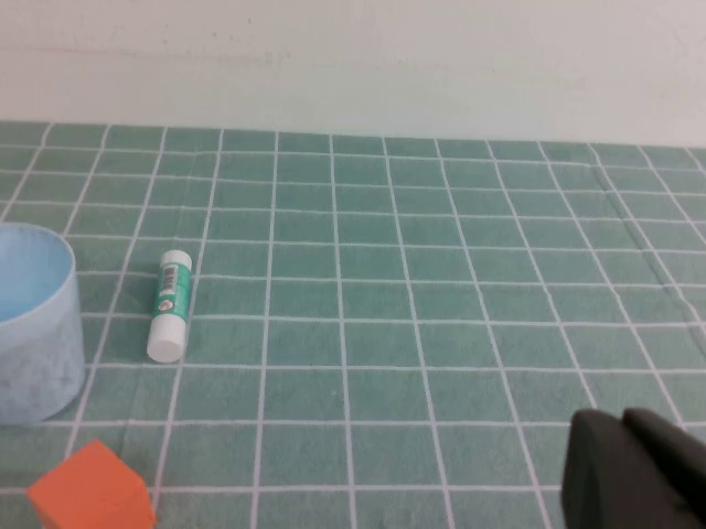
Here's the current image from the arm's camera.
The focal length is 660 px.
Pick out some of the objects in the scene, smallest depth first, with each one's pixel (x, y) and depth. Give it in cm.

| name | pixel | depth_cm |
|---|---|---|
| orange block | [93, 488] | 28.8 |
| light blue cup | [42, 359] | 32.2 |
| white and green tube | [167, 342] | 38.3 |

